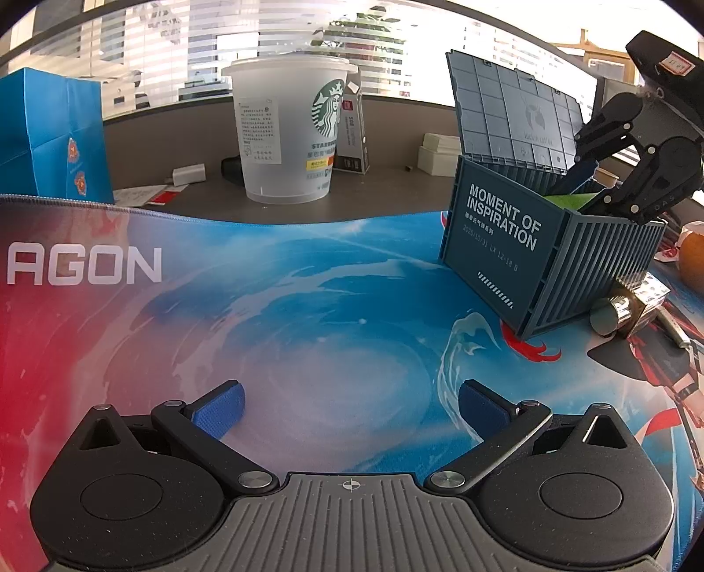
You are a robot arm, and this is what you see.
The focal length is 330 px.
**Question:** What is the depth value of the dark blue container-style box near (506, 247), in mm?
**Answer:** It's roughly 205 millimeters from the lens.

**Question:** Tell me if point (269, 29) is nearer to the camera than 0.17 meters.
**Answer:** no

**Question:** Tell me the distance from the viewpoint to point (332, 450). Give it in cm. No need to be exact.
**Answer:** Point (332, 450) sits about 14 centimeters away.

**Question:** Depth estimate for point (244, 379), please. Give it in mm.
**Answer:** It's 167 millimeters away.

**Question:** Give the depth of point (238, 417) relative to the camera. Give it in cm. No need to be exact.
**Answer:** Depth: 14 centimeters.

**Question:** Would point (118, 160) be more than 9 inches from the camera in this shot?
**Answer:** yes

